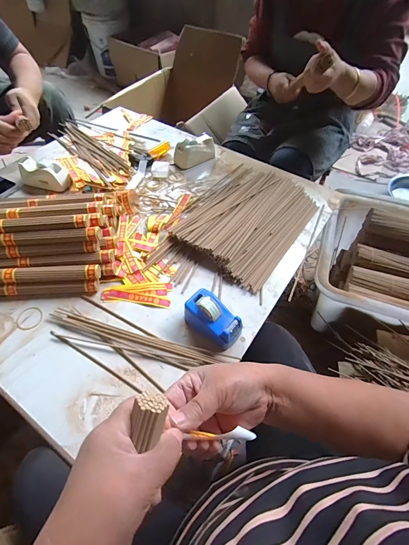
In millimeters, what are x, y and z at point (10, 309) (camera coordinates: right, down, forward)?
(-357, 68, 535)

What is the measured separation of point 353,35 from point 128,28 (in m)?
1.641

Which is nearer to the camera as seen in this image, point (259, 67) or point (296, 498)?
point (296, 498)

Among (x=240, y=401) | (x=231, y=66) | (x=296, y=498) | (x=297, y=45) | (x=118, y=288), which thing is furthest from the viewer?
(x=231, y=66)

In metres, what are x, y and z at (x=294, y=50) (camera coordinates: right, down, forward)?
(0.262, -0.645, 0.843)

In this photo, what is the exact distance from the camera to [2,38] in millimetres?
833

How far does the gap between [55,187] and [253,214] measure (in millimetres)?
486

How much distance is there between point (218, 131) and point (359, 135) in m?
1.054

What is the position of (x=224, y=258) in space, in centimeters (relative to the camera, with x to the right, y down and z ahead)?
(4.0, -2.9, 58.1)

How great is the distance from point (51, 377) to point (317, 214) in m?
0.638

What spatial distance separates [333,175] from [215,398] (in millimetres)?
1498

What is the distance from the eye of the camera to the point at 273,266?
23.65 inches

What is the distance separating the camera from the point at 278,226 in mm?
646

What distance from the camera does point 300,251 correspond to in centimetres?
63.2

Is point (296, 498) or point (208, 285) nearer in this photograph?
point (296, 498)

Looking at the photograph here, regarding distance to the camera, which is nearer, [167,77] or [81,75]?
[167,77]

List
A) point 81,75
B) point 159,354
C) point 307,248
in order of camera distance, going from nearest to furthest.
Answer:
point 159,354 < point 307,248 < point 81,75

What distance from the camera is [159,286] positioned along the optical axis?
0.561 meters

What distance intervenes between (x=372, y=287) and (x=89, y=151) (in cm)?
88.0

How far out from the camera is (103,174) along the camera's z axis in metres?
0.746

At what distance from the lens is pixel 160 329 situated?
1.689ft

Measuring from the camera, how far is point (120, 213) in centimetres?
66.5

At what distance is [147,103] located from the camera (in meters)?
1.150
